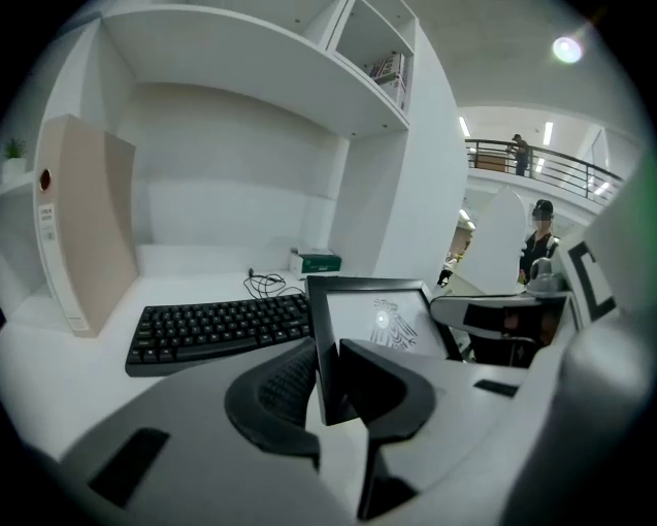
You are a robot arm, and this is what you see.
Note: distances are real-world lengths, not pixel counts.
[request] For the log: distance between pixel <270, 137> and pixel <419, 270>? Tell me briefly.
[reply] Straight-line distance, pixel <270, 137> to pixel <419, 270>: 135.4 centimeters.
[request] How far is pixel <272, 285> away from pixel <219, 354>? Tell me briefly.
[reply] Pixel <272, 285> and pixel <219, 354> sit about 25.5 centimeters from each other.
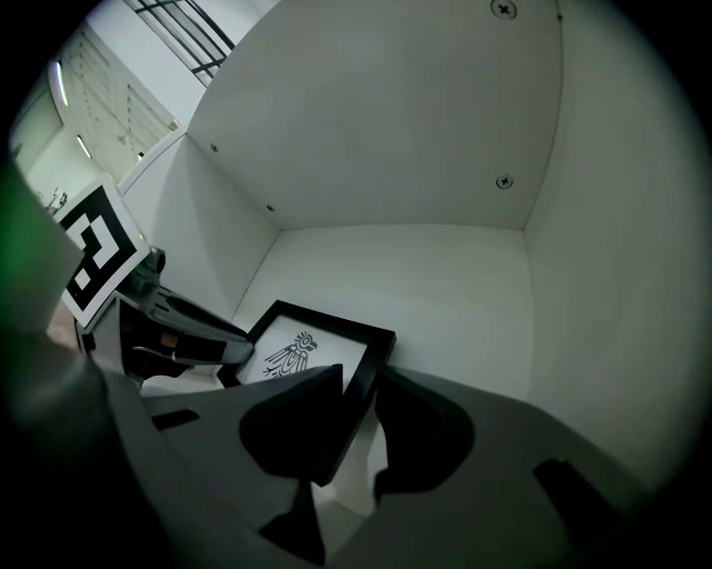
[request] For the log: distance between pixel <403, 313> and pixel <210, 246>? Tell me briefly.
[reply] Straight-line distance, pixel <403, 313> to pixel <210, 246>: 28.5 centimeters.
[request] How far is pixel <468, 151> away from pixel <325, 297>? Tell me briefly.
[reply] Pixel <468, 151> and pixel <325, 297> sit about 19.5 centimeters from each other.
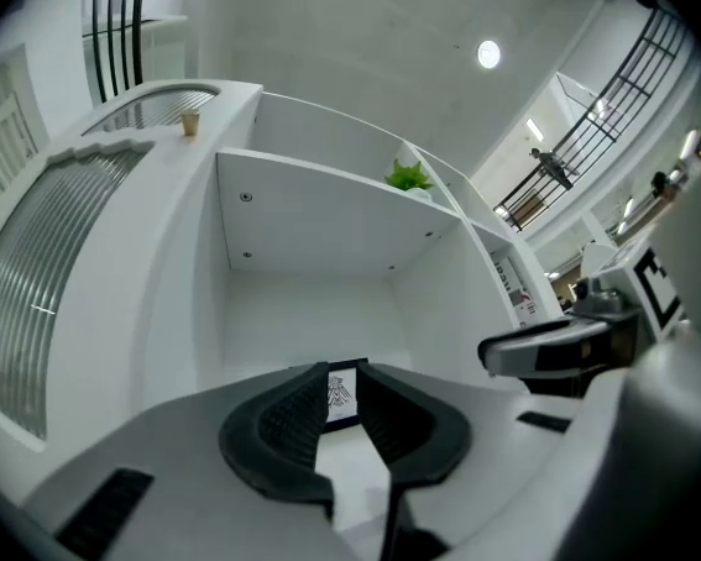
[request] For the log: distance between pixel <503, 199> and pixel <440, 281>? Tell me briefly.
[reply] Straight-line distance, pixel <503, 199> to pixel <440, 281>: 486.6 centimeters.
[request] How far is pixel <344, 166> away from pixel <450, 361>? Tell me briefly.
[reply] Pixel <344, 166> and pixel <450, 361> sit about 55.7 centimeters from each other.
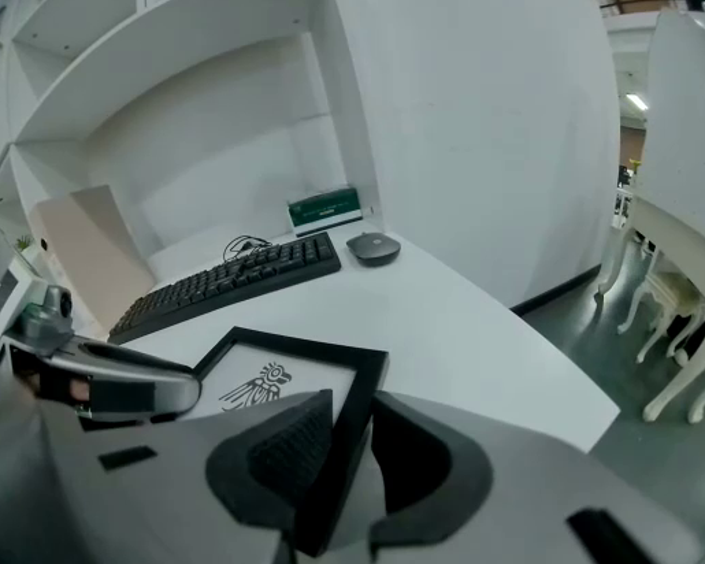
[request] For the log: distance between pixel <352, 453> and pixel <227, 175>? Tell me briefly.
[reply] Straight-line distance, pixel <352, 453> to pixel <227, 175>: 63.3 centimeters.
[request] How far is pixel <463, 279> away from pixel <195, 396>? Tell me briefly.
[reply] Pixel <463, 279> and pixel <195, 396> sit about 25.9 centimeters from each other.
